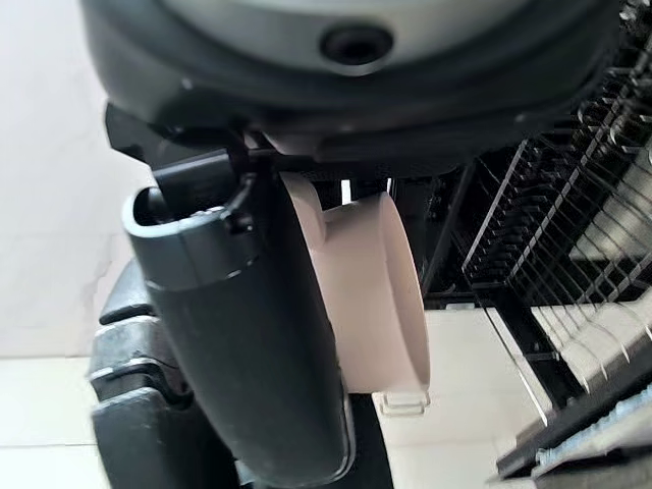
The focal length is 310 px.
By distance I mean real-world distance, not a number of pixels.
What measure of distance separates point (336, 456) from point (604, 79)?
51.2 cm

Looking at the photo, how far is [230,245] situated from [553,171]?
0.544 metres

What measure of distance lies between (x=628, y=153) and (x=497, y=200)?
0.169 m

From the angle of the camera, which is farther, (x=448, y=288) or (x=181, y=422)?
(x=448, y=288)

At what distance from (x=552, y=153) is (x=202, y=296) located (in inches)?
20.98

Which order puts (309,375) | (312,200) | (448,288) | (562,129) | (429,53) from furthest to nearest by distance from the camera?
(448,288) → (562,129) → (312,200) → (309,375) → (429,53)

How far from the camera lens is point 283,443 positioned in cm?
8.3

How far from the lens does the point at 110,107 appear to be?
0.061m

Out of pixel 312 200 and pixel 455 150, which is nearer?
pixel 455 150

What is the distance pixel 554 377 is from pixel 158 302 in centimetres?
55.7

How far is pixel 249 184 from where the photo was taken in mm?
63

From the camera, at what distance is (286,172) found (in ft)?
0.306

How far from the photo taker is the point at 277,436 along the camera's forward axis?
0.082m

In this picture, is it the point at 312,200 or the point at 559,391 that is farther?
the point at 559,391

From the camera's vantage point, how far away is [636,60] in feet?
1.143

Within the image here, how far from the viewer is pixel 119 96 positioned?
0.055m

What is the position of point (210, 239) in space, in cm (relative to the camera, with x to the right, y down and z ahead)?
(-2.2, -0.3, 6.0)

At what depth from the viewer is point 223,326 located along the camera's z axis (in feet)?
0.220

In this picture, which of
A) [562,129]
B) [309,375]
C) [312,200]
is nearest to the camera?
[309,375]

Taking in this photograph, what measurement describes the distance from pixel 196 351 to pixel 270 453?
0.037m

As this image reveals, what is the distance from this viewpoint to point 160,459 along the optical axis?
0.331ft

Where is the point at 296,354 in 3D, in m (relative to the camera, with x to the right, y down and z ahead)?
(-0.007, 0.024, 0.076)

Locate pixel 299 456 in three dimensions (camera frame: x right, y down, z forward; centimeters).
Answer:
(-0.7, 5.6, 8.6)
